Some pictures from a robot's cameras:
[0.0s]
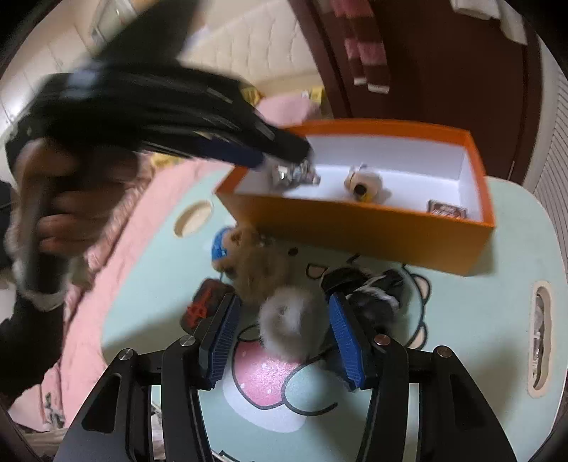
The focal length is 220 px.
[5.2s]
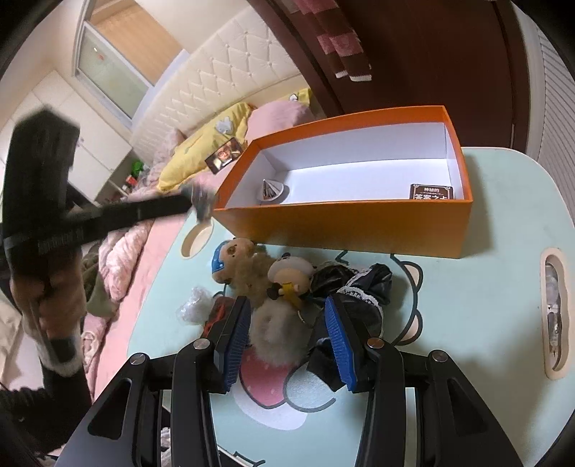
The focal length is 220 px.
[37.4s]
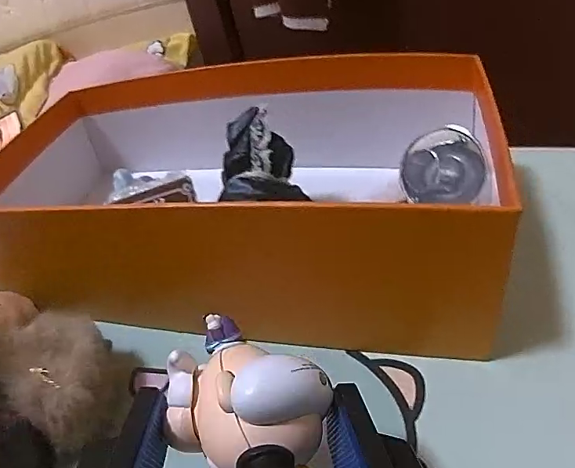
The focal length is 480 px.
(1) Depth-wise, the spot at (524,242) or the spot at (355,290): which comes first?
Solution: the spot at (355,290)
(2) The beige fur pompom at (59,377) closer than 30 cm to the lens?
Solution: yes
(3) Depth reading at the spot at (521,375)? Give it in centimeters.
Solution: 15.1 cm
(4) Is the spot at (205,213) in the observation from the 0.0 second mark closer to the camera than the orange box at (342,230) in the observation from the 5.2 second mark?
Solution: no
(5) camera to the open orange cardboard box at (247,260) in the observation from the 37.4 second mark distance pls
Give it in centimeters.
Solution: 15.3 cm
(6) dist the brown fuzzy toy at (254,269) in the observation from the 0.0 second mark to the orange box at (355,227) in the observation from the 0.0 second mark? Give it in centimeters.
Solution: 8.7 cm
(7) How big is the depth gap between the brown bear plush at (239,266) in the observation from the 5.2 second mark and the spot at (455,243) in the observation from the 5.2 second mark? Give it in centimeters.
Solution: 8.1 cm
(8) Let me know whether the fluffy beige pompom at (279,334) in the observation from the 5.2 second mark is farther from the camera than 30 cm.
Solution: no
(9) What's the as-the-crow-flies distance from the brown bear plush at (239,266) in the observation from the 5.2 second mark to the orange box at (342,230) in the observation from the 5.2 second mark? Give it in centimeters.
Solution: 9.9 cm
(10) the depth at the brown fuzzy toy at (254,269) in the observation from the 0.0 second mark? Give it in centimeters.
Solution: 17.7 cm
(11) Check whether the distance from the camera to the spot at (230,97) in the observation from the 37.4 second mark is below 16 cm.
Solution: no
